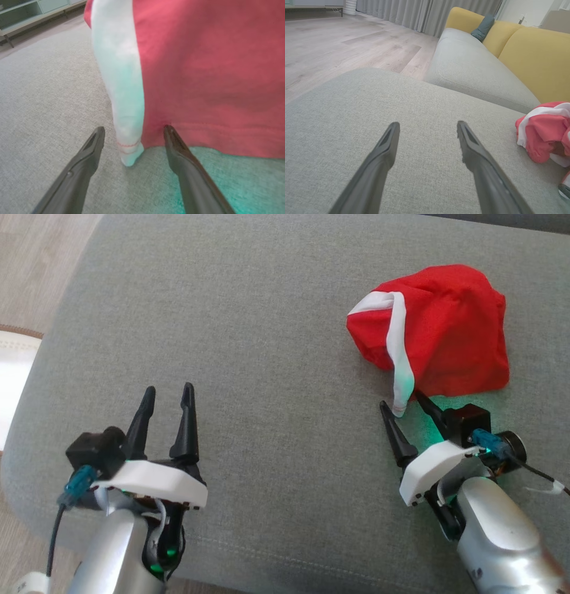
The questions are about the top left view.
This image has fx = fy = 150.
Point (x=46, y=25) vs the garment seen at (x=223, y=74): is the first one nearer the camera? no
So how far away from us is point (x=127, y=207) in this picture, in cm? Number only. 8
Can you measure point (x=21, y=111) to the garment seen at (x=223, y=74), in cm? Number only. 20
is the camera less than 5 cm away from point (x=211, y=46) no
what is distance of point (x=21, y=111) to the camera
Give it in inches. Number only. 6
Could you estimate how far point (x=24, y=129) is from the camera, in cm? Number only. 14
